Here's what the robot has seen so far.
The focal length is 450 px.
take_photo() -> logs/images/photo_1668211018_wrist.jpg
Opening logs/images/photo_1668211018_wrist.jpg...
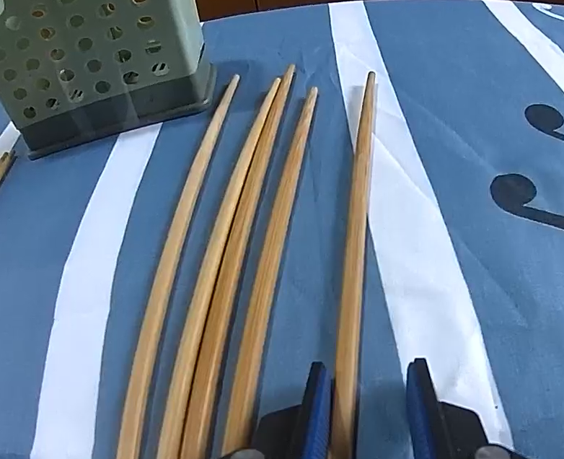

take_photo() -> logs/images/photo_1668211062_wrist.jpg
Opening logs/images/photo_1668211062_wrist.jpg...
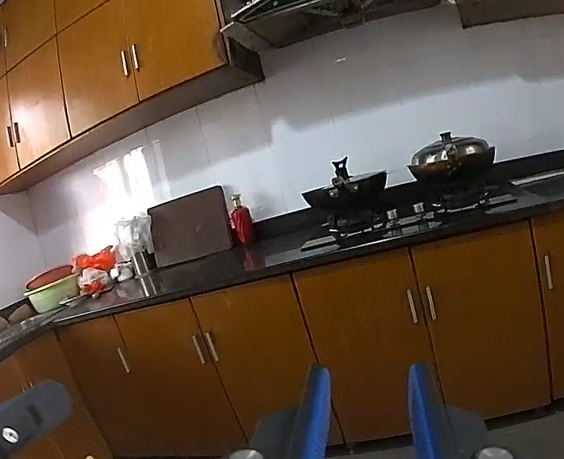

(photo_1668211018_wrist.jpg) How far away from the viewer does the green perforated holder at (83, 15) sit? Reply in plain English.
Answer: The camera is 0.191 m from the green perforated holder at (83, 15).
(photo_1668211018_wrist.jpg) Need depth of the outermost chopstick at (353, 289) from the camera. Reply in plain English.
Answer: The outermost chopstick at (353, 289) sits about 0.142 m away.
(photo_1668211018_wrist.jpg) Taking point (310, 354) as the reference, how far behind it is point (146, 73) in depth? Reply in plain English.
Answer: Depth difference is 0.090 m.
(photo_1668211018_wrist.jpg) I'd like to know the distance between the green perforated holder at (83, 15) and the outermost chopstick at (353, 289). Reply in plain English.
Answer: They're about 0.188 m apart.
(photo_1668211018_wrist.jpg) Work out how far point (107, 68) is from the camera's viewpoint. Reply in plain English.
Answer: 0.217 m, roughly.
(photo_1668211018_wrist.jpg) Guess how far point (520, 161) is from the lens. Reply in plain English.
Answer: Looks like 0.174 m.
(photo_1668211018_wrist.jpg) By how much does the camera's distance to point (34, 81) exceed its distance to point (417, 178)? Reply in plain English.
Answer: About 0.039 m further away.
